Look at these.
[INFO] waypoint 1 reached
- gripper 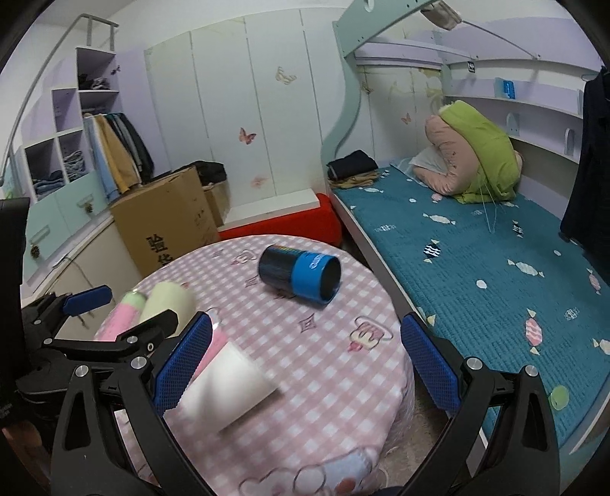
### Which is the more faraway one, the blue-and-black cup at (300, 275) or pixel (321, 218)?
pixel (321, 218)

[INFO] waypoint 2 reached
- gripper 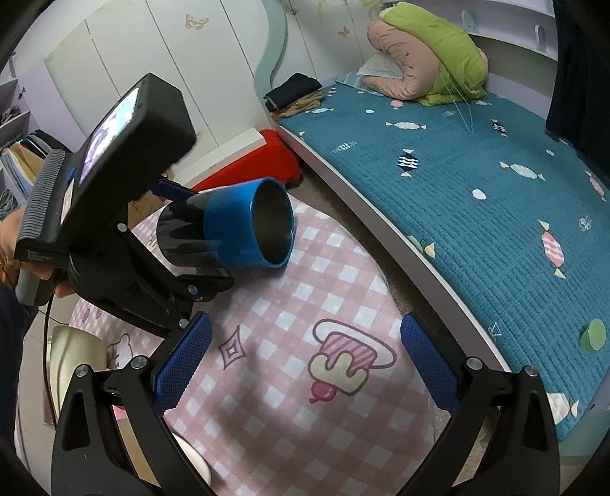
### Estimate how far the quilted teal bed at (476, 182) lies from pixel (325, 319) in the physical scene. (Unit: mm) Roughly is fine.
636 mm

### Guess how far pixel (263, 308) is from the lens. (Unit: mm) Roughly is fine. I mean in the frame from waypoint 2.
168 mm

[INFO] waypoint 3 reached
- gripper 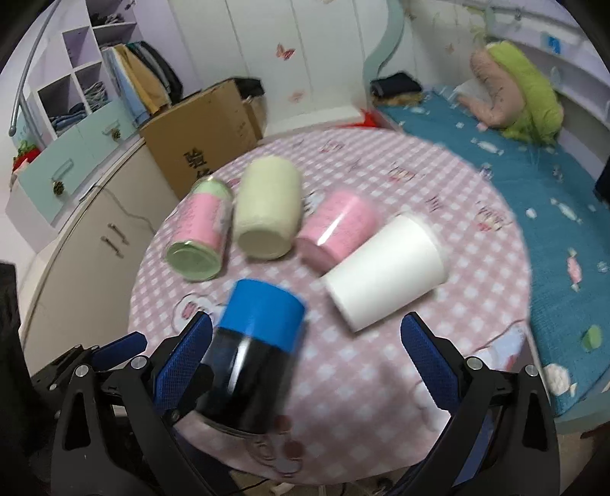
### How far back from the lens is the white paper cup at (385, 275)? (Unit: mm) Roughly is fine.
161 mm

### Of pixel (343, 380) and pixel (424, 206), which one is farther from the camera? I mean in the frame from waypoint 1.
pixel (424, 206)

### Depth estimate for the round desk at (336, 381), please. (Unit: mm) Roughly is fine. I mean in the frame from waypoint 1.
221 mm

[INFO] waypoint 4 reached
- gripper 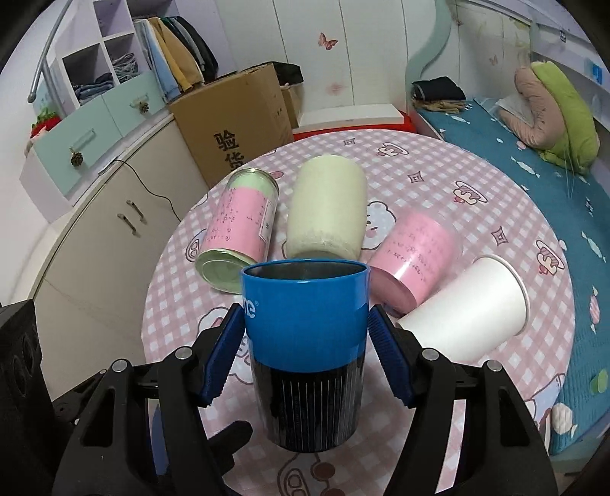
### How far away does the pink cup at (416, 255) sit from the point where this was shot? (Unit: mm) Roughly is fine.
158 mm

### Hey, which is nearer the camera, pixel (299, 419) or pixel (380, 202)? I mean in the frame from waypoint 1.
pixel (299, 419)

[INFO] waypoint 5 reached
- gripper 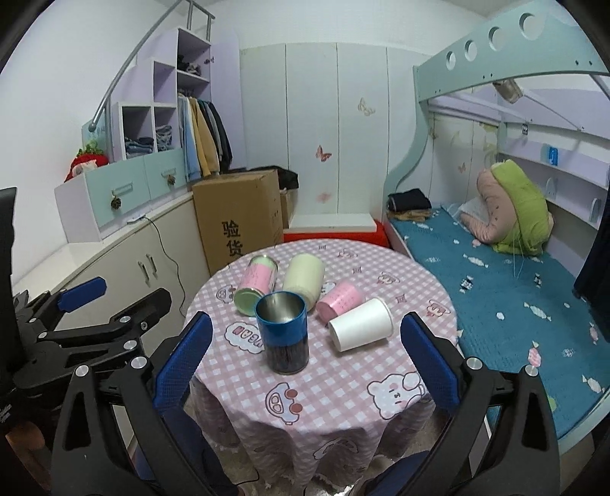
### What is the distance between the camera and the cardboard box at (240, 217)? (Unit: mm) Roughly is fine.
1250 mm

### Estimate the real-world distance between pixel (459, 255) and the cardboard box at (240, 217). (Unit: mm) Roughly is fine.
1243 mm

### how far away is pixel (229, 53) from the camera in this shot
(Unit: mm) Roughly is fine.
1330 mm

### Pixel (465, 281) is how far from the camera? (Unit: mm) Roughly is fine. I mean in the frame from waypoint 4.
132 mm

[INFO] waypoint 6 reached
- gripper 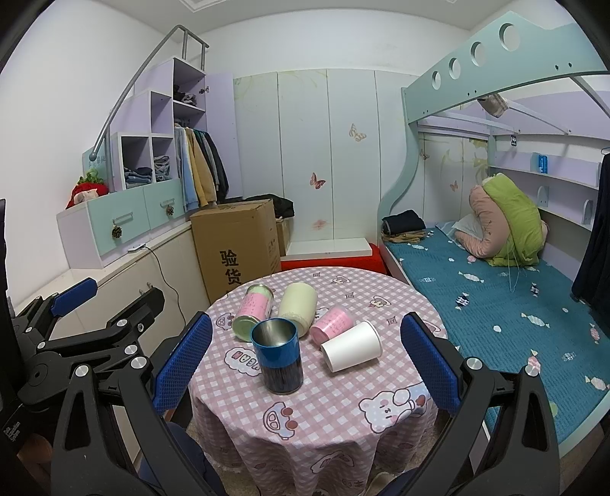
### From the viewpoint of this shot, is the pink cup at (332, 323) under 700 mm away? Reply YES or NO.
YES

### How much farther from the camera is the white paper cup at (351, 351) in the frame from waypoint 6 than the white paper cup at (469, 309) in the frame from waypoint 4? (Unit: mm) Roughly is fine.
226 mm

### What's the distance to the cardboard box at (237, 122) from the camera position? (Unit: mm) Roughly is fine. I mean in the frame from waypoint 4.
879 mm

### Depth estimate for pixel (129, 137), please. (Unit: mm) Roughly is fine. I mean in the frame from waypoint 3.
864 mm

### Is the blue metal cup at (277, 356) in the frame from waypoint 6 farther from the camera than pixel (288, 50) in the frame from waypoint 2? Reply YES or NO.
NO

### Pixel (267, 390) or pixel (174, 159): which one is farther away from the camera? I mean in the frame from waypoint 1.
pixel (174, 159)

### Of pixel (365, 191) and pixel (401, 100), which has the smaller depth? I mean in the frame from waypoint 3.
pixel (365, 191)

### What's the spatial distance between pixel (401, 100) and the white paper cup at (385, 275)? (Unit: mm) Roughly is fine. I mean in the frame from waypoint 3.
1466 mm

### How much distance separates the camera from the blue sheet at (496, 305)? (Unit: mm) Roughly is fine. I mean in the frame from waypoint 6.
807 mm

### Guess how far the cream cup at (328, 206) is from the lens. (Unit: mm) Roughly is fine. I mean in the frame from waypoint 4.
192 mm

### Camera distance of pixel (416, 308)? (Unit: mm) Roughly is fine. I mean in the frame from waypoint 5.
421 mm

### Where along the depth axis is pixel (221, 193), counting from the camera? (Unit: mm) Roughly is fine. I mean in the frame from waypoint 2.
154 mm

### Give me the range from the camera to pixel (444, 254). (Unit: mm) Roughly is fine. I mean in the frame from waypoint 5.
1145 mm

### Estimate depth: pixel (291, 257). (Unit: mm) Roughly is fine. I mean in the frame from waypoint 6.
1714 mm

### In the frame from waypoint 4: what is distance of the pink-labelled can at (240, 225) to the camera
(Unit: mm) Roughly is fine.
209 mm

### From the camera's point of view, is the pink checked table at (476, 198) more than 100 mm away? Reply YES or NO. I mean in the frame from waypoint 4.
YES

